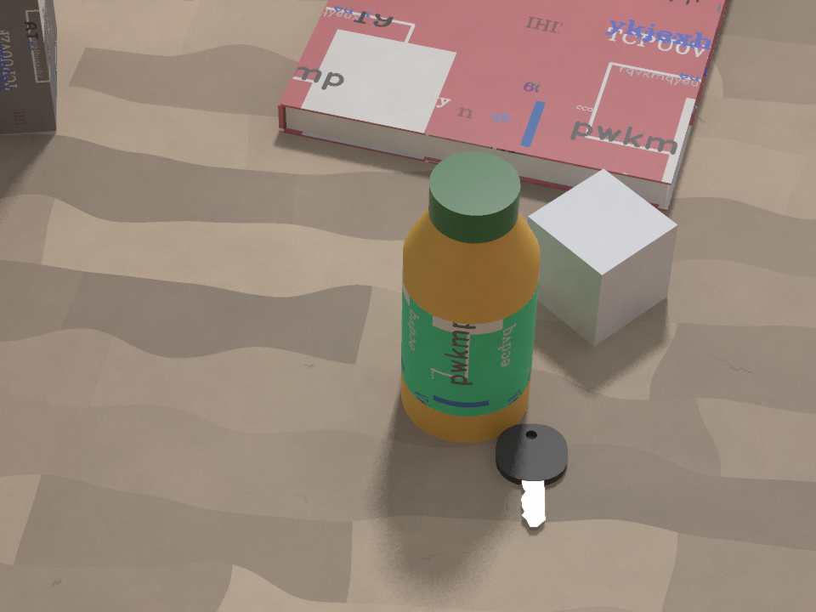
range the cube at pixel [602, 256] to pixel [706, 530]:
11 cm
the key at pixel [531, 465] depth from viewpoint:
78 cm
dist the bottle at pixel [469, 303] to the key at pixel [531, 465]:
8 cm
farthest of the bottle at pixel [469, 303] and pixel [273, 262]:
pixel [273, 262]
lens-to-pixel [111, 28] distance:
94 cm
the cube at pixel [602, 256] camera range:
80 cm
